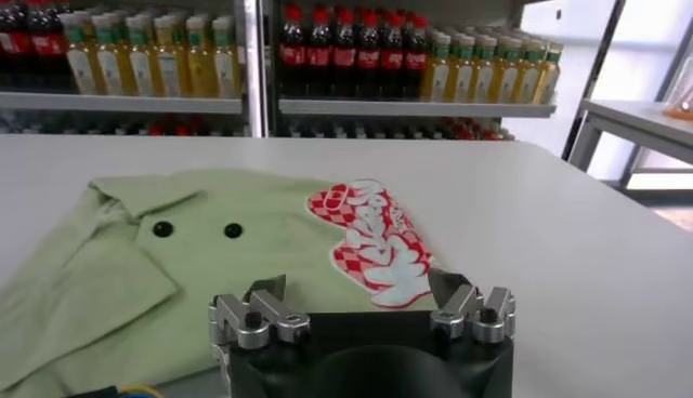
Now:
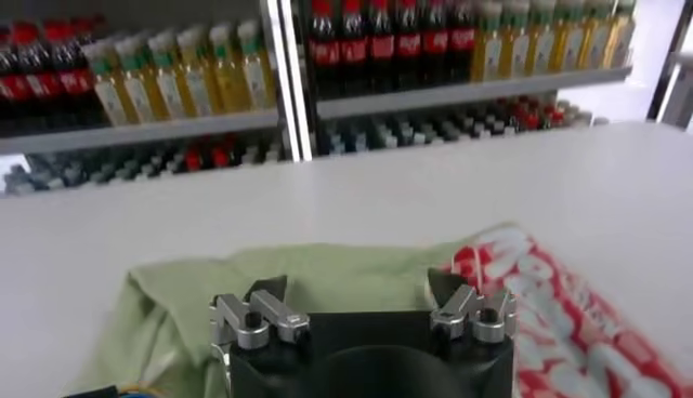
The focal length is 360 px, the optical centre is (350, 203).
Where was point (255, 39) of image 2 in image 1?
[228, 33]
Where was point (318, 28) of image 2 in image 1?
[288, 32]
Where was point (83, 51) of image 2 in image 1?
[60, 18]
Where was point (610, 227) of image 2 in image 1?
[460, 206]
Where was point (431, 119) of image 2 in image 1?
[385, 129]
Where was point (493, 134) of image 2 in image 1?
hidden
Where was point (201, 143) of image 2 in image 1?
[167, 121]
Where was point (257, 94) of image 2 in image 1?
[224, 82]
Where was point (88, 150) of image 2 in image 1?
[50, 114]
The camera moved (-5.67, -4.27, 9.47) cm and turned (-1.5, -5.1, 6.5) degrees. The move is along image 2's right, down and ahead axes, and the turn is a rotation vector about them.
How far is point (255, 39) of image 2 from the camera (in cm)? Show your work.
Same point in image 1: (228, 33)
Lens distortion: small
Without the rotation = (228, 33) rotated by (1.5, 5.1, -6.5) degrees = (243, 39)
Disparity in x = 243 - 255 = -12 px
Pixels from centre = 243 - 350 = -107 px
Depth = (focal length × move right - pixels from centre × move ahead) / disparity = (360 × (-5.67) - (-107) × 9.47) / (-12) = (-2041.2 - (-1013.29)) / (-12) = -1027.91 / (-12) = 85.7 cm
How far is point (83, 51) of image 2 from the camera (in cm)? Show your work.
Same point in image 1: (60, 18)
Lens distortion: small
Without the rotation = (60, 18) rotated by (1.5, 5.1, -6.5) degrees = (88, 49)
Disparity in x = 88 - 83 = 5 px, too small to triangulate
Estimated depth ≈ 83.2 cm
